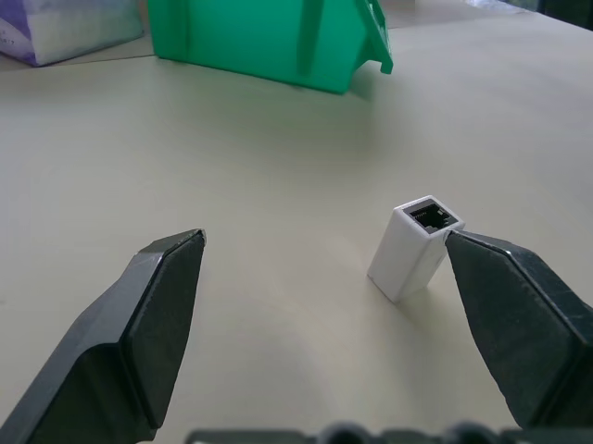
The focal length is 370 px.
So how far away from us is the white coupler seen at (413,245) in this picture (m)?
0.120 metres.
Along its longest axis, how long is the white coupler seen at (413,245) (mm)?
40 millimetres.
